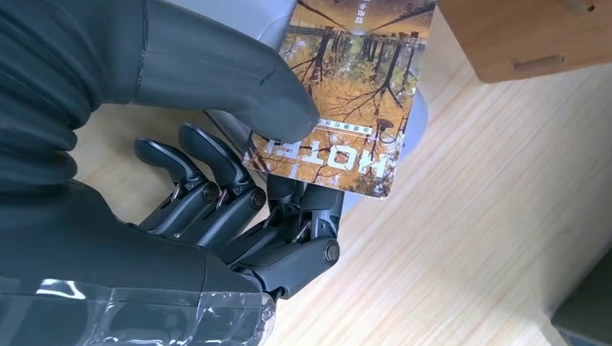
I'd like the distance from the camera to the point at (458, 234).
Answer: 203 millimetres from the camera.
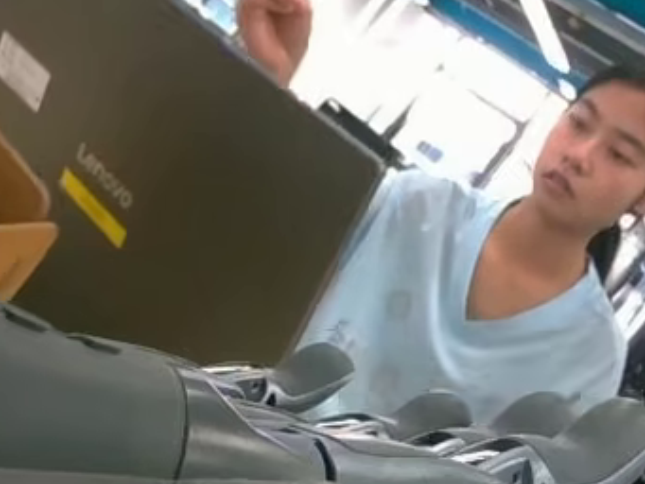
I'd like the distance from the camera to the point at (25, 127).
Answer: 558 millimetres from the camera.
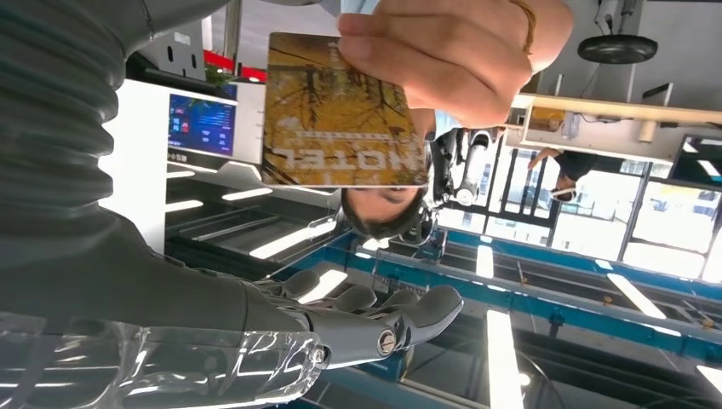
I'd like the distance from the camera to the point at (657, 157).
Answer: 2085 millimetres from the camera.
